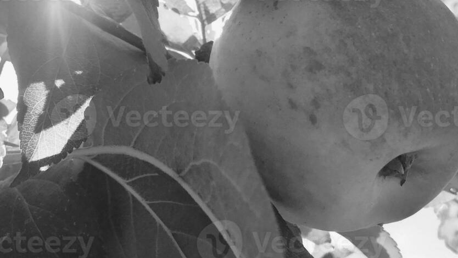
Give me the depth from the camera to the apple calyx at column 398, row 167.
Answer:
21.8 cm.
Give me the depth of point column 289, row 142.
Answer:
20.5 cm.
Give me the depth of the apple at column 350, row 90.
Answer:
20.2 cm.
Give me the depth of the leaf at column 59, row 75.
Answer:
24.5 cm.
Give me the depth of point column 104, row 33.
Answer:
25.6 cm.
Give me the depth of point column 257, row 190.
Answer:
19.6 cm.
